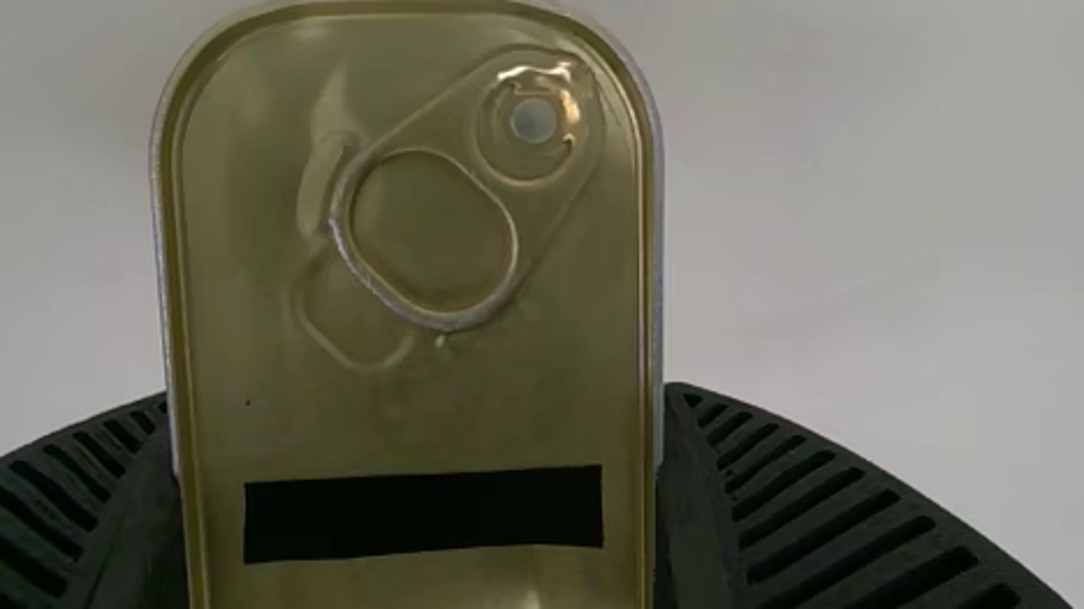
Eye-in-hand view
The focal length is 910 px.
Estimate the physical length of the black strip from the picture. (Unit: inches) Answer: 1.6
Which is nearer in depth, the pale table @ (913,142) or the black strip? Answer: black strip
Tell me how far into the scene the SPAM tin sits, measured from the camera. (Unit: inches) Answer: 4.1
